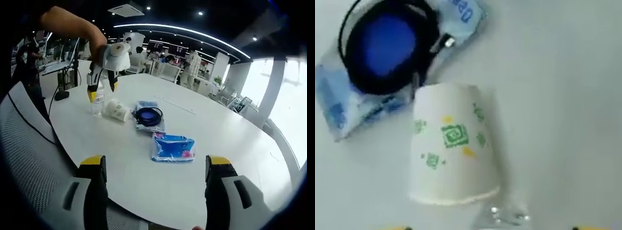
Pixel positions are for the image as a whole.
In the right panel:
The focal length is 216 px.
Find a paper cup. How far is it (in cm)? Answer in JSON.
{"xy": [453, 157], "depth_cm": 14.2}
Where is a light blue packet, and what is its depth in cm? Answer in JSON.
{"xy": [344, 106], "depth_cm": 19.7}
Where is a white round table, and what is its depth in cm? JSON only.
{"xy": [593, 50], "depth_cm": 17.4}
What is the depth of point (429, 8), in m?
0.17
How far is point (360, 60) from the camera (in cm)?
18.0
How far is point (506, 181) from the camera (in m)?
0.20
